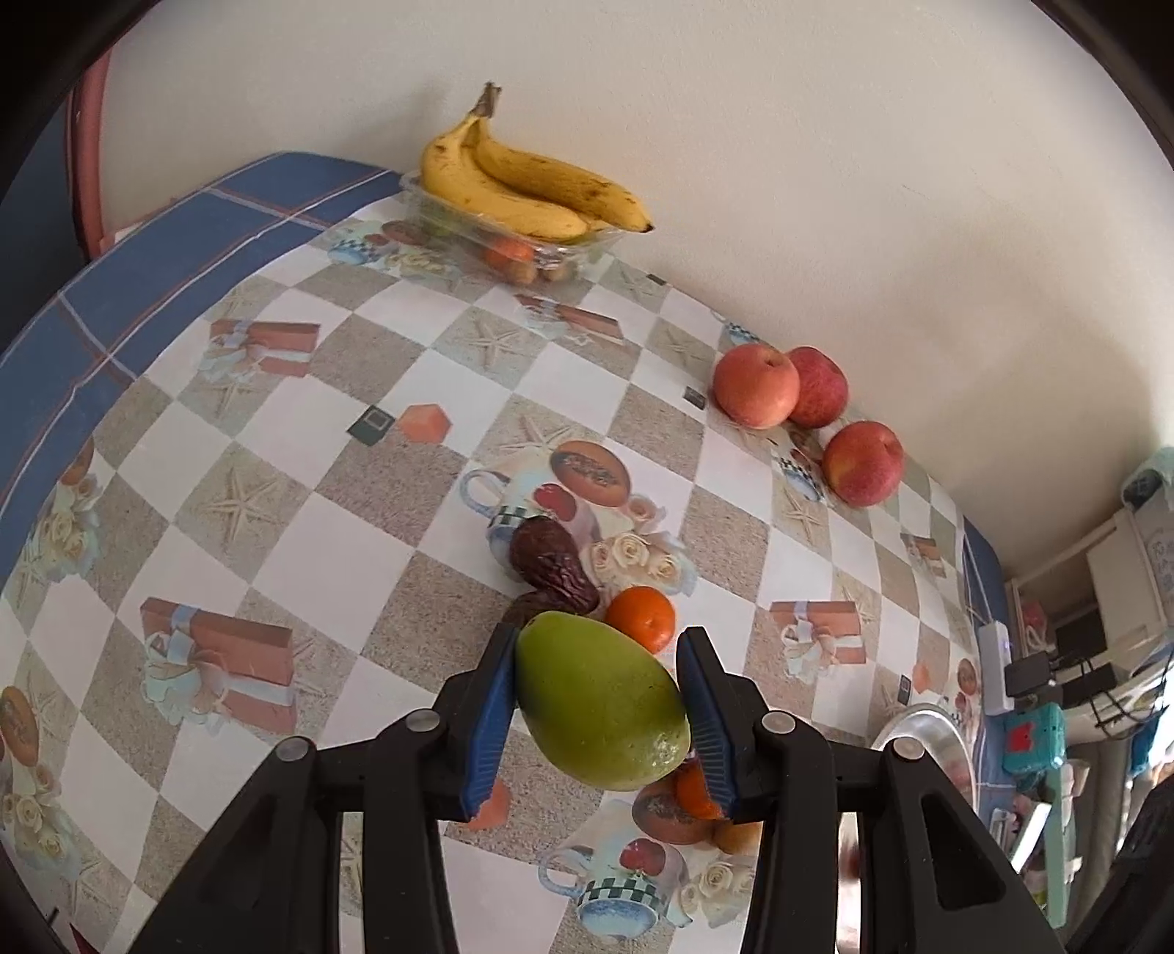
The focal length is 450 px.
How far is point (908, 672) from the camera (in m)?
0.292
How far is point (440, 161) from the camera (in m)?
0.264
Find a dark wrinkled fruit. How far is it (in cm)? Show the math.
Pixel: (544, 555)
Edge pixels: (518, 527), (596, 605)
Apparent size = √((596 - 518)² + (605 - 527)²) = 110 px
Physical size ≈ 5.2 cm
Depth = focal length × physical size / apparent size = 450 × 5.2 / 110 = 21.3 cm
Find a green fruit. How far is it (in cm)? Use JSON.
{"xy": [601, 707], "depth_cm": 8.9}
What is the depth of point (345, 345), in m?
0.238
